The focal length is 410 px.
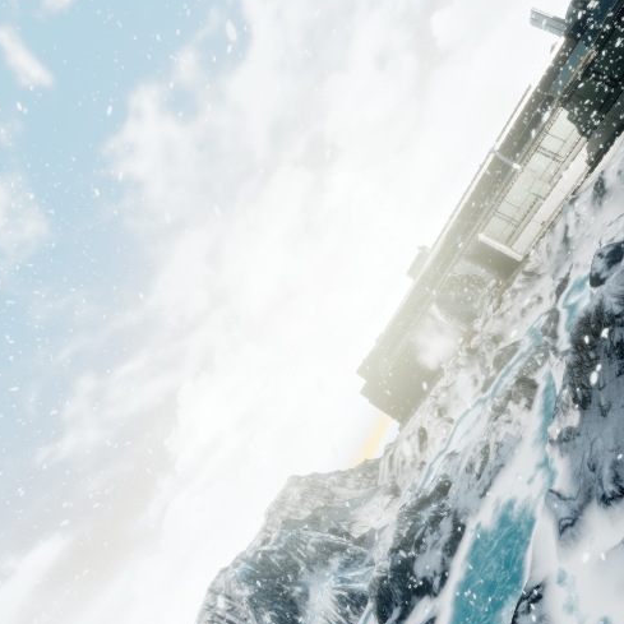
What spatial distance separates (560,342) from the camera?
13.4 meters

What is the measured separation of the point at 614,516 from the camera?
675 cm

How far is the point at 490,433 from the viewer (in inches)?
530

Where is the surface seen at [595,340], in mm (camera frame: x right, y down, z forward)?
(5858, 562, 8340)

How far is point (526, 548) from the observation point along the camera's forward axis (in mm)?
9022

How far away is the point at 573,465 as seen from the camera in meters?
8.53

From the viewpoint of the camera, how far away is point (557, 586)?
721cm

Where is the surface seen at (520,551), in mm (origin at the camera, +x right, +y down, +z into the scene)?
(4646, 5302, 9227)

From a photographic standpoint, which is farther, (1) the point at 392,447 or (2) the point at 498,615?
(1) the point at 392,447

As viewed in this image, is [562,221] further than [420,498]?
Yes

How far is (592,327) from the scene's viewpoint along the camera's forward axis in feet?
27.4

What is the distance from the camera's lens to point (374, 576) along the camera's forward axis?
44.9 feet

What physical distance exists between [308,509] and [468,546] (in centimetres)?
1726

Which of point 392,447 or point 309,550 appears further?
point 392,447

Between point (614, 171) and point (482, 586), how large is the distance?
1557cm

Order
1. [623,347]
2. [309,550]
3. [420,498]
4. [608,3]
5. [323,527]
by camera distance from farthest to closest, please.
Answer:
[323,527], [309,550], [608,3], [420,498], [623,347]

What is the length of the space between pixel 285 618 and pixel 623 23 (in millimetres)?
30584

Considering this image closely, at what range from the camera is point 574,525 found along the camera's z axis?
7423 millimetres

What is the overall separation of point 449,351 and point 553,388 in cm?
1345

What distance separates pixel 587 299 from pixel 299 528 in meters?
20.6

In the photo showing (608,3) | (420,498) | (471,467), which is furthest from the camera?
(608,3)

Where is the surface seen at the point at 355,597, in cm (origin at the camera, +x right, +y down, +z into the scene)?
(178, 1129, 1667)

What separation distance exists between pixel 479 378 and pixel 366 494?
11.1m
